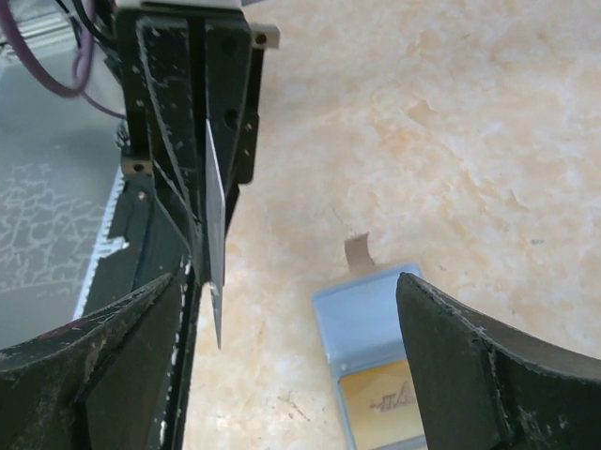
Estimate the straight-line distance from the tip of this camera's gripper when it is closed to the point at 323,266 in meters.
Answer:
0.238

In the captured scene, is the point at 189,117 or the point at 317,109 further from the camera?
the point at 317,109

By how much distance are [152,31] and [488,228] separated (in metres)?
0.310

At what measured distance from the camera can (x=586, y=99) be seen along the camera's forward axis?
1.329ft

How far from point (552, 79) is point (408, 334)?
0.421 metres

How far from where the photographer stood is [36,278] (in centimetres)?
46.6

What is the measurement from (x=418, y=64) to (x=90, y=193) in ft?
1.452

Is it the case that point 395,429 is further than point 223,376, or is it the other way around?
point 223,376

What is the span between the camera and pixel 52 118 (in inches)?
25.25

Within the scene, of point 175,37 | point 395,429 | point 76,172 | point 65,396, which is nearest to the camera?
point 65,396

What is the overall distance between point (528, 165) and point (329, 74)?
0.882 ft

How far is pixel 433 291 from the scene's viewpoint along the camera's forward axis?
12.3 cm

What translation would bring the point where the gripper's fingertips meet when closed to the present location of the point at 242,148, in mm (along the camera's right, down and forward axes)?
(-30, -67, 92)

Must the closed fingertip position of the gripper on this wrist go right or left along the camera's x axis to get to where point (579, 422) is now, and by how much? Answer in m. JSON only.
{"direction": "right", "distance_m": 0.043}

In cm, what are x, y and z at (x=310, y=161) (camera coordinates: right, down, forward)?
(1.1, -7.1, 45.8)

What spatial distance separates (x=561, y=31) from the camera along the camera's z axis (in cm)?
46.2

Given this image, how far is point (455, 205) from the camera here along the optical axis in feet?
1.252

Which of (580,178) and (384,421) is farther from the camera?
(580,178)

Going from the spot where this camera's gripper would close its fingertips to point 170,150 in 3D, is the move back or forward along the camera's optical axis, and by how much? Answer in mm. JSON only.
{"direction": "forward", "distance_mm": 44}

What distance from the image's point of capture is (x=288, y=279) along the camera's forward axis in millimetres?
388

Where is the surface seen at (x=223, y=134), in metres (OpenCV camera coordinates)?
(-0.038, -0.044, 0.198)

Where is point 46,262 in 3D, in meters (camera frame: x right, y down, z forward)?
(-0.301, 0.045, 0.475)

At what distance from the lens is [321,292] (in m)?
0.361

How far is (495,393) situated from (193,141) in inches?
6.40

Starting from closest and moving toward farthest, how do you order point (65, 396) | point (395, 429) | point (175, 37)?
point (65, 396) → point (175, 37) → point (395, 429)

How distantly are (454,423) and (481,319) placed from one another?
0.026m

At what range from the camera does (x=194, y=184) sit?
19.3cm
